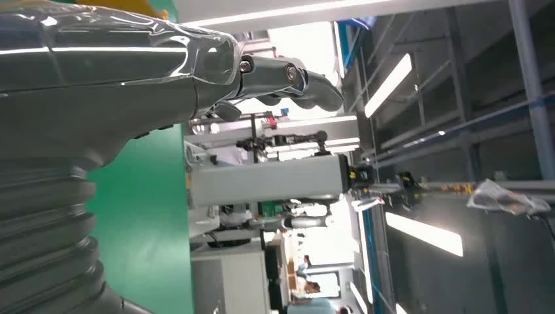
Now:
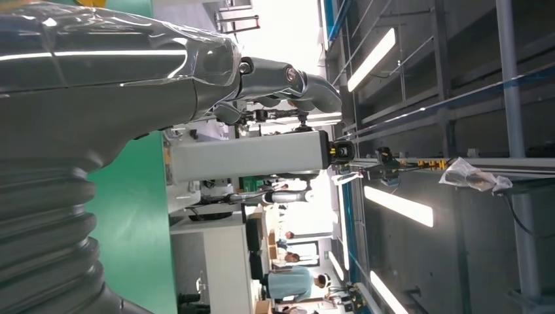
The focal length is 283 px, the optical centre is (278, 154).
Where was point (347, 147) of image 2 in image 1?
[367, 171]
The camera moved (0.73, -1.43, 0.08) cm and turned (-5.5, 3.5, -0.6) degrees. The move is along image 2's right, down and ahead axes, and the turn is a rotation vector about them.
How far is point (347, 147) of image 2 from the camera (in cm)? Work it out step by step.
Match in image 1: (367, 171)
Lens distortion: small
Without the rotation = (367, 171) rotated by (5.5, -3.5, 0.6) degrees = (348, 145)
Shift in y = 145 - 147 = -2 px, too small to triangulate
Estimated depth ≈ 197.1 cm
